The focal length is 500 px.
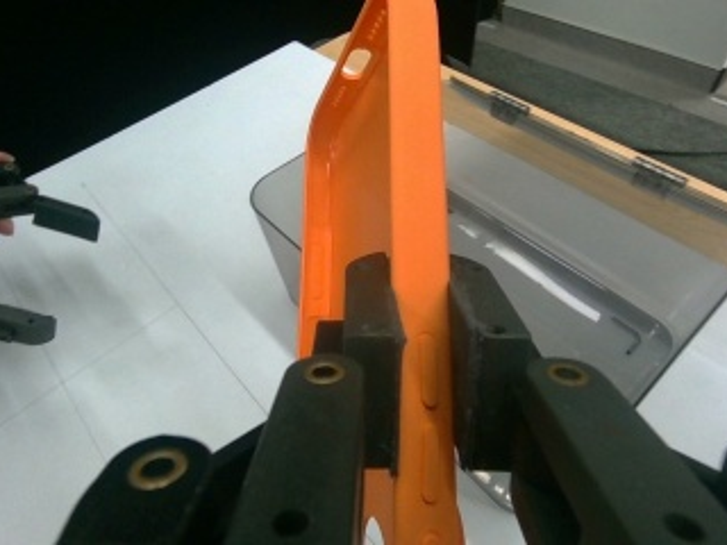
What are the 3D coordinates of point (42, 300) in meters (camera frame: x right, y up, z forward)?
(-0.253, -0.022, 0.388)

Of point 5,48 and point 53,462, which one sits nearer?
point 53,462

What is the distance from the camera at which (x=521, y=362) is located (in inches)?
2.86

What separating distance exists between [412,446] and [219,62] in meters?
1.00

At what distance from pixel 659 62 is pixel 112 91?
1.48 metres

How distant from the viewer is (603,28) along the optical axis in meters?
1.51

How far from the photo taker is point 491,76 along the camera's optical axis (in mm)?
1638

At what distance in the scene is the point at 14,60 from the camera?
28.57 inches

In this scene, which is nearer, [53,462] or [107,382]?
[53,462]

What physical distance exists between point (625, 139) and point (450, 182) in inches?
47.66

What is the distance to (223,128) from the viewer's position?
0.51m

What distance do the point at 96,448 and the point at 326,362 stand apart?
305 millimetres

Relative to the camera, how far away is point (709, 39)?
4.383 feet

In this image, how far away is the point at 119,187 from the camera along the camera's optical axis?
0.46 meters

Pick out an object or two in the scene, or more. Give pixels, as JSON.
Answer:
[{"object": "orange phone case", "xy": [387, 228]}]

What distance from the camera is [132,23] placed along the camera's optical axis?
31.60 inches

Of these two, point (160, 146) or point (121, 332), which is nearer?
point (121, 332)

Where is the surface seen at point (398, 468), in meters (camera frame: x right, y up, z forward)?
(0.006, -0.031, 0.079)
